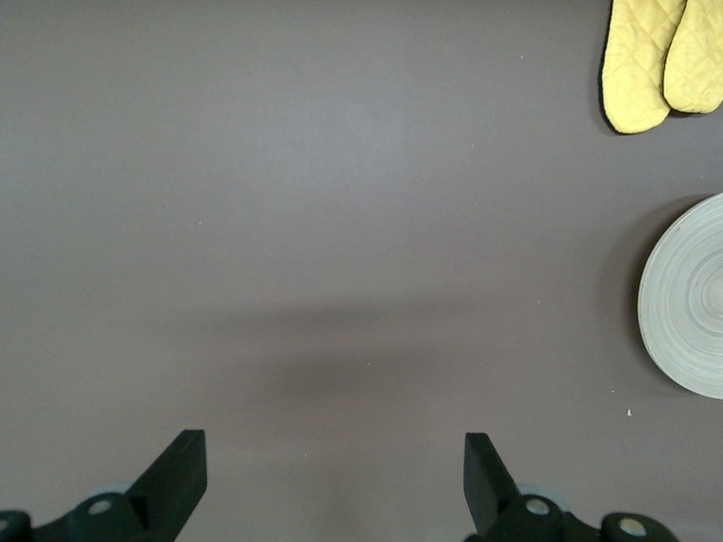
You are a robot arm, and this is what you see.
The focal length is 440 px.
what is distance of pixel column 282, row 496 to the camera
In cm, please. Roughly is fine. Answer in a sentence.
From the viewpoint of this photo, pixel column 282, row 496 is 64 centimeters away.
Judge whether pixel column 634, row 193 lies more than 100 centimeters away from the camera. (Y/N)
N
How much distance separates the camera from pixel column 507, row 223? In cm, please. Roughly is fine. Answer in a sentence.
Pixel column 507, row 223 sits 59 centimeters from the camera.
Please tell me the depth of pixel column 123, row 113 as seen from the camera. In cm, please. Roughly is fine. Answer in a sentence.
Measured from the camera, pixel column 123, row 113 is 55 centimeters away.
